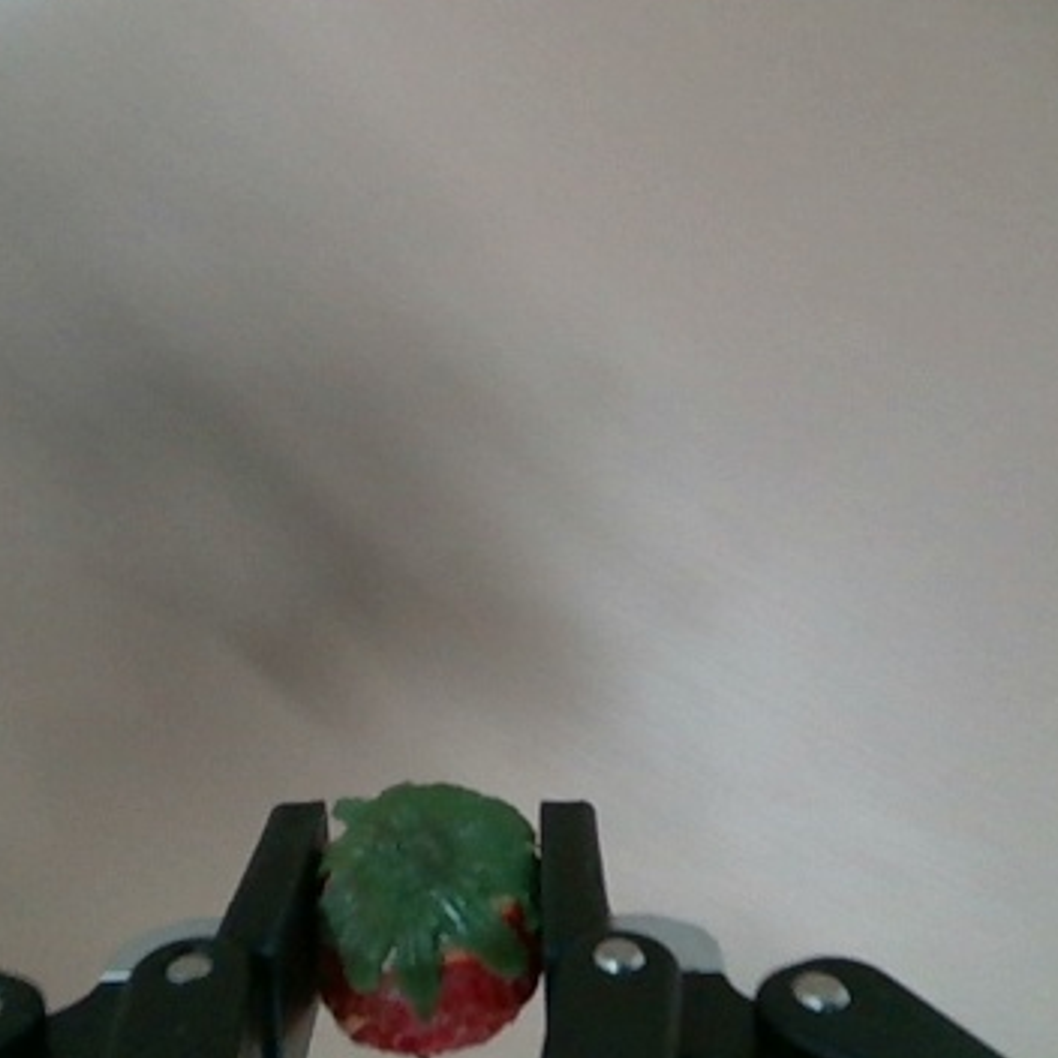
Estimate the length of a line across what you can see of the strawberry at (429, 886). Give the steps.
Real span ≈ 3.1 cm
Opposite edges: (429, 785), (429, 1056)
Span in pixels = 1056 - 785 = 271 px
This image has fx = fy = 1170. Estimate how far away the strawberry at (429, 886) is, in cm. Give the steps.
Distance = focal length · real span / span in pixels = 1170 · 3.1 / 271 = 13.4 cm
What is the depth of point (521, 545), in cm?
24.8
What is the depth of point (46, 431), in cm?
24.6
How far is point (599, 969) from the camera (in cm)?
11.4
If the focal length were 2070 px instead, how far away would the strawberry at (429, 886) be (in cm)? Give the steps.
Distance = focal length · real span / span in pixels = 2070 · 3.1 / 271 = 23.7 cm
